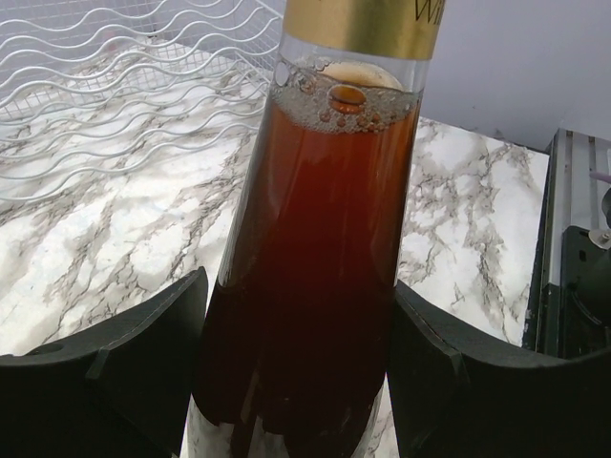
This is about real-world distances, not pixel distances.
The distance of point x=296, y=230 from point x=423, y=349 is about 41 mm.
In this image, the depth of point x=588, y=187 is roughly 459 mm.
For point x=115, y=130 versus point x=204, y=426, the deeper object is point x=115, y=130.
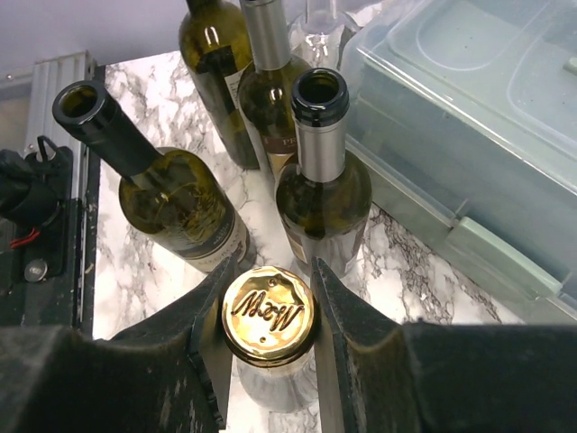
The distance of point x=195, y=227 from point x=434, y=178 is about 210 mm.
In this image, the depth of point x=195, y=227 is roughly 279 mm.
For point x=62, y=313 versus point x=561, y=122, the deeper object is point x=62, y=313.
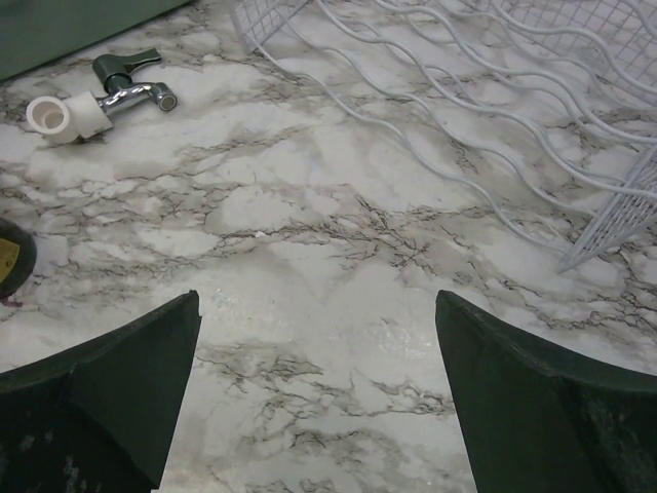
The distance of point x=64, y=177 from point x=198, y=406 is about 260 mm.
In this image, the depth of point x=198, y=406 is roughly 317 mm.
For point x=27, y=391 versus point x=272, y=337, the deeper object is point x=272, y=337.
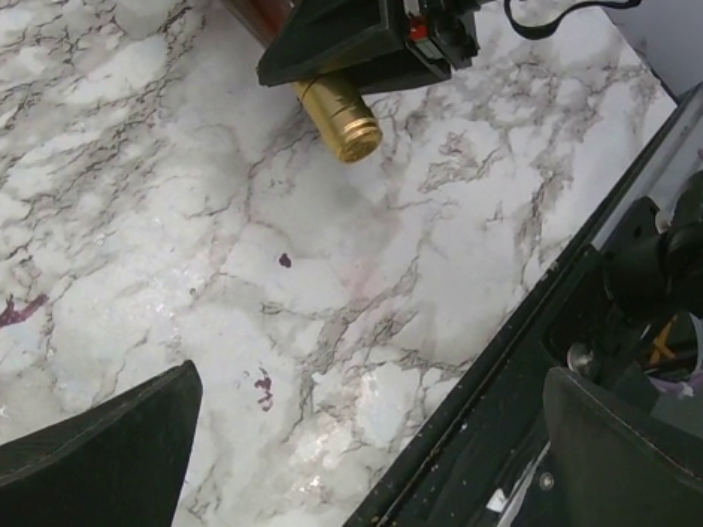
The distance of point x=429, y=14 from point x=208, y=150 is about 174 mm.
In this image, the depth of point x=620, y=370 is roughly 451 mm.
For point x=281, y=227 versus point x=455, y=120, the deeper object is point x=455, y=120.
